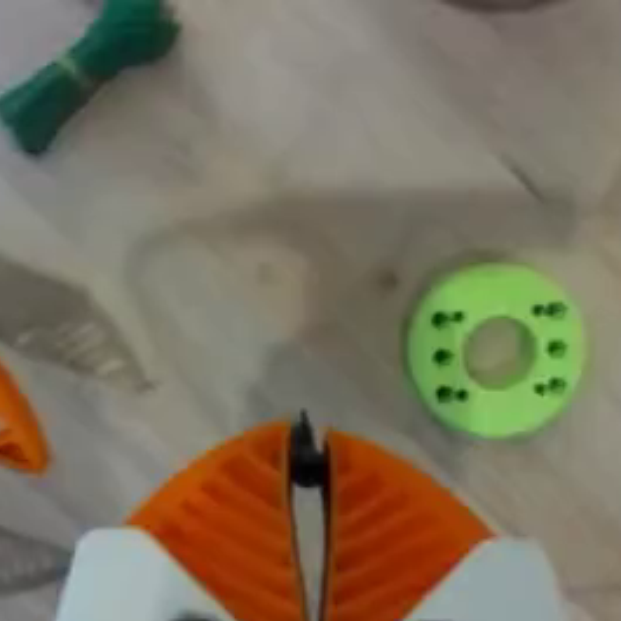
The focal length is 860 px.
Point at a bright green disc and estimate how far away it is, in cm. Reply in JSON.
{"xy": [486, 291], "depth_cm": 42.8}
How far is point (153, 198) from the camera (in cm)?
42.8
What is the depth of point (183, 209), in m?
0.431
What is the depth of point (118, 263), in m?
0.436
